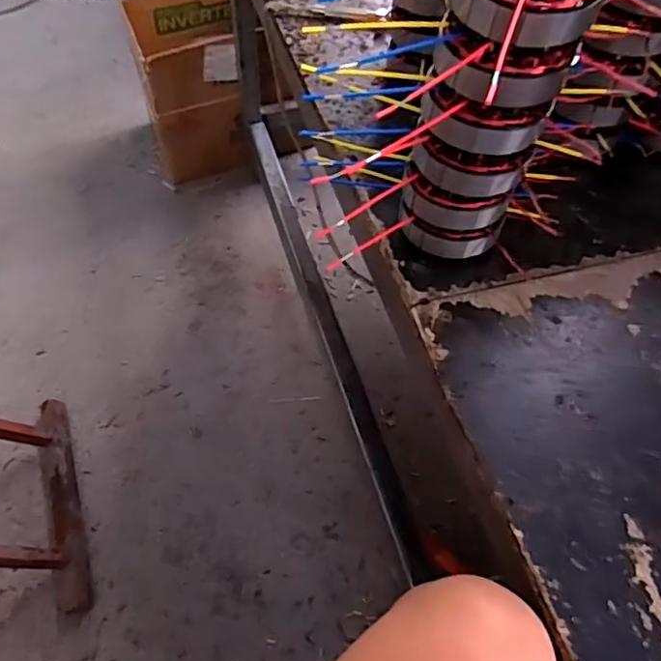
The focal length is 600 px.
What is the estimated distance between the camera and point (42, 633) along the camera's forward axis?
2.815 ft

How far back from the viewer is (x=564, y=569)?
0.400m

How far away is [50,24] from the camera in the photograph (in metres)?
1.795

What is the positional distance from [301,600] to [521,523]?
57.5cm

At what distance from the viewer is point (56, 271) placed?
48.59 inches

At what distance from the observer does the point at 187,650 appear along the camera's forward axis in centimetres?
84.6

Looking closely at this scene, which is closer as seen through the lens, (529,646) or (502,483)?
(529,646)

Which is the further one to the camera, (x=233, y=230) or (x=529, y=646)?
(x=233, y=230)

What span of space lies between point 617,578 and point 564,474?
2.76 inches

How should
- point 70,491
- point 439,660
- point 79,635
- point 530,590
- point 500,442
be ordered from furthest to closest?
point 70,491 > point 79,635 > point 500,442 > point 530,590 > point 439,660

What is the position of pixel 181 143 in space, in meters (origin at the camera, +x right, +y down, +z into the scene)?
(-0.329, -0.404, 1.291)

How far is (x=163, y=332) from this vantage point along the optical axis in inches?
45.90

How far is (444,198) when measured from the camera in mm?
487

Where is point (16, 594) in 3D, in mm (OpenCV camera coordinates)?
(-489, 411, 890)

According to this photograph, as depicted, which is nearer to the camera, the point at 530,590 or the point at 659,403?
the point at 530,590

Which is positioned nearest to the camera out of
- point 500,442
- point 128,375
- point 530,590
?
point 530,590

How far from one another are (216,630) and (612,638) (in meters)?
0.641

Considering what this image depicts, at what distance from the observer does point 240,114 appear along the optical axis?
1.316 meters

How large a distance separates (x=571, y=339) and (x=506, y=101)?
0.197 metres

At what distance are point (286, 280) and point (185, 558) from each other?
575mm

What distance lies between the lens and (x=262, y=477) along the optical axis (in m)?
0.999

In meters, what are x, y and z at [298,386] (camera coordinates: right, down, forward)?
(-0.064, 0.103, 1.106)

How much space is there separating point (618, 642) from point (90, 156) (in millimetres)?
1445
